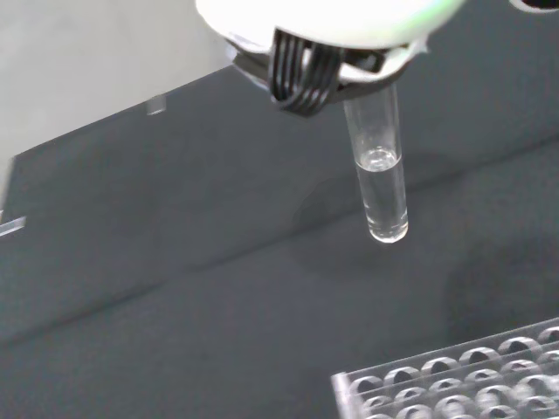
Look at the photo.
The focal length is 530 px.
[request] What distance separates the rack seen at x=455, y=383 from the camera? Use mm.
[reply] 362 mm
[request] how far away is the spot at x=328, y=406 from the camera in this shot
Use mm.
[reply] 414 mm
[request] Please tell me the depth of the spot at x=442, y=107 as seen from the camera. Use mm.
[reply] 572 mm
